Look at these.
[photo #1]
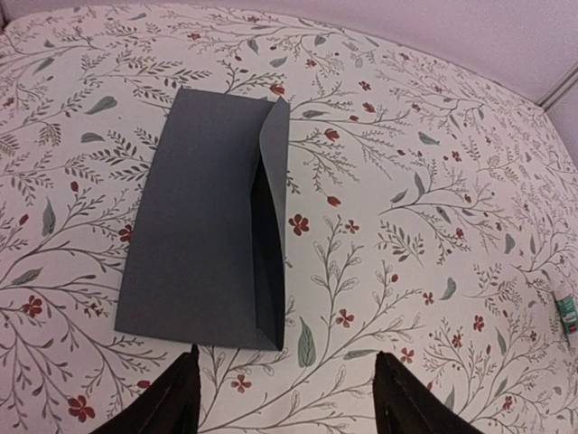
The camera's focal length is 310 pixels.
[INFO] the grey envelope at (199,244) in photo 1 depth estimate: 21 centimeters
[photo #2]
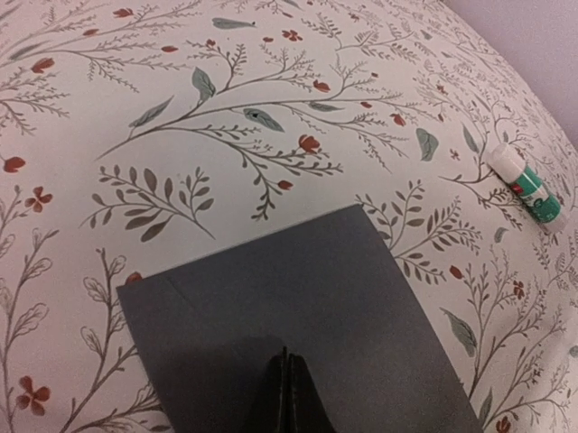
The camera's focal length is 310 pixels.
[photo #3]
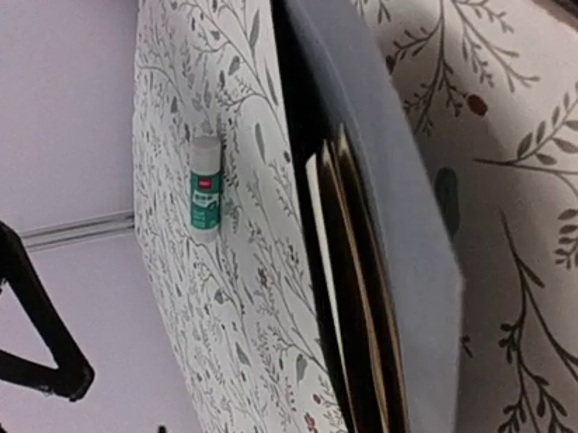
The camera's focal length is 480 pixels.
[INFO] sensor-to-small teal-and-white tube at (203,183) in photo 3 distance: 36 centimeters
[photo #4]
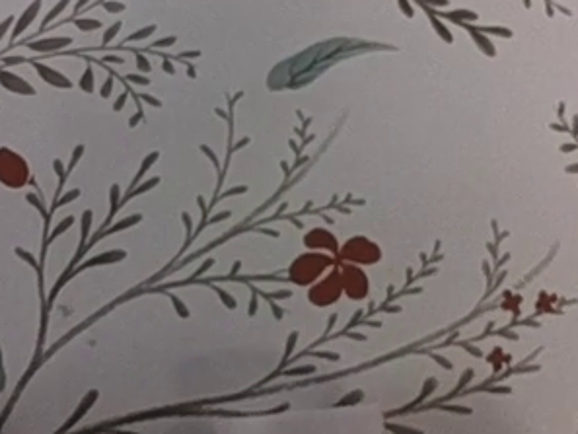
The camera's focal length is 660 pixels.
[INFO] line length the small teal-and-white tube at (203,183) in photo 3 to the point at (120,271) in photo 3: 59 centimeters
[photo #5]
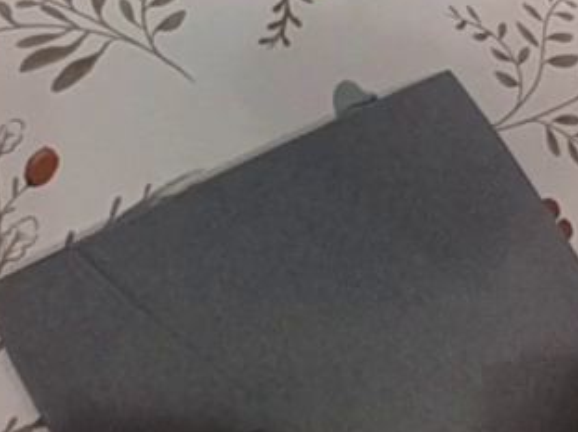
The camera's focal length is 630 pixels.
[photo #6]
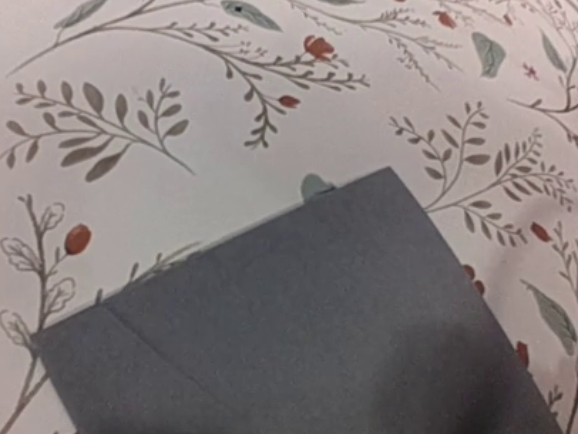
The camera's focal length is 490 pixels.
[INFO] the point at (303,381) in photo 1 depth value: 19 centimeters
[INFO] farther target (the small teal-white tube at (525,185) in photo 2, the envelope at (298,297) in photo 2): the small teal-white tube
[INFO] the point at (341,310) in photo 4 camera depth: 11 centimeters
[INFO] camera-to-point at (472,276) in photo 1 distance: 26 centimeters
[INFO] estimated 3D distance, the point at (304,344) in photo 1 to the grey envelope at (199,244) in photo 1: 10 centimeters
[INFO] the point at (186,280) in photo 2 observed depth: 10 centimeters
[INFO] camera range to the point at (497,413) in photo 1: 20 centimeters
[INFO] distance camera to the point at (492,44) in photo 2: 48 centimeters
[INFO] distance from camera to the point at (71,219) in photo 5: 11 centimeters
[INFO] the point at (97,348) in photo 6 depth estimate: 10 centimeters
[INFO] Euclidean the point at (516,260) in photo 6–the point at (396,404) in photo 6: 7 centimeters
